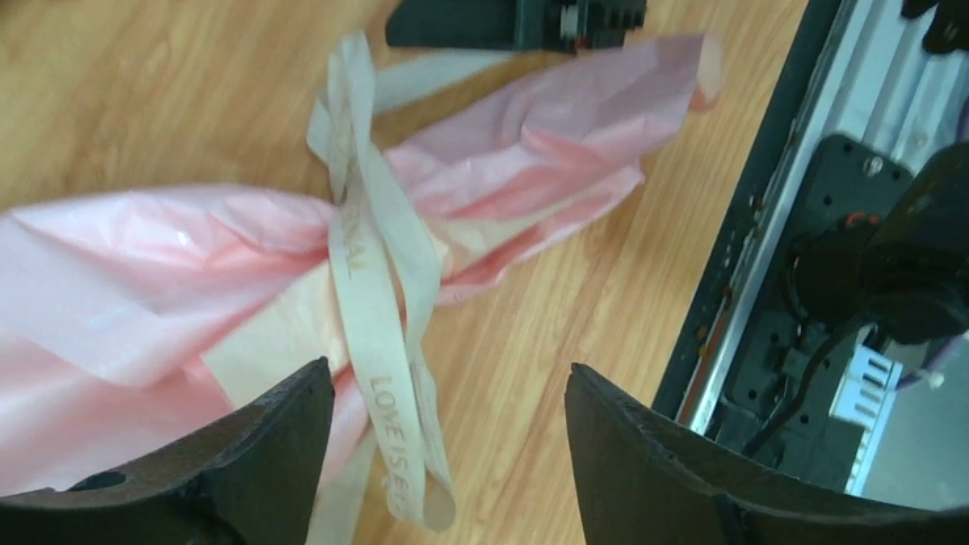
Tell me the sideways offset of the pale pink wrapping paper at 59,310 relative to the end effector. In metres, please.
0.168 m left.
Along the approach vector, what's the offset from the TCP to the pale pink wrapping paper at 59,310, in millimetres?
69 mm.
